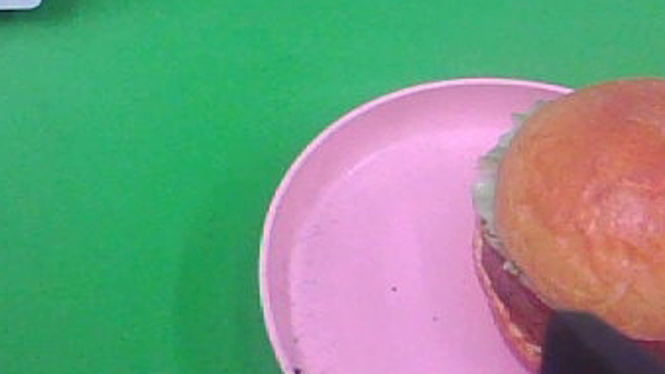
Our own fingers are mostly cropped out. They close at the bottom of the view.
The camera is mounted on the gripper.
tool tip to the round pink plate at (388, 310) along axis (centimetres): 23.8
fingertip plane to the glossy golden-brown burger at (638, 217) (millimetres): 173
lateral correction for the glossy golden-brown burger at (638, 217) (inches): 4.8 to the right
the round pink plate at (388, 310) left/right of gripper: right
